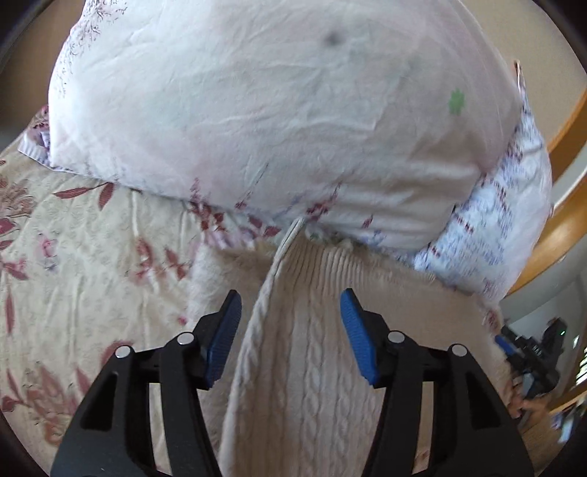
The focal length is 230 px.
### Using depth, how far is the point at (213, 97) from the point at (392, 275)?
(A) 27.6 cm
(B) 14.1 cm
(A)

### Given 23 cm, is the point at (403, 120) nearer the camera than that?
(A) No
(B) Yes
(B)

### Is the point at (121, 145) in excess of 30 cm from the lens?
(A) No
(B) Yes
(A)

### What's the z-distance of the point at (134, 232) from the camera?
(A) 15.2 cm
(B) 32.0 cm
(A)

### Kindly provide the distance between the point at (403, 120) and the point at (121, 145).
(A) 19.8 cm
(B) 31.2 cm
(A)

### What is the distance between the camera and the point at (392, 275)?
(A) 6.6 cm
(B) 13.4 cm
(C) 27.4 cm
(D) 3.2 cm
(C)

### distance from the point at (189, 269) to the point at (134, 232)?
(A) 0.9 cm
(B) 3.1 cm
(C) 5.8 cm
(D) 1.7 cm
(C)

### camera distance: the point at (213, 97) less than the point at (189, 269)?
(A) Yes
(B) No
(A)

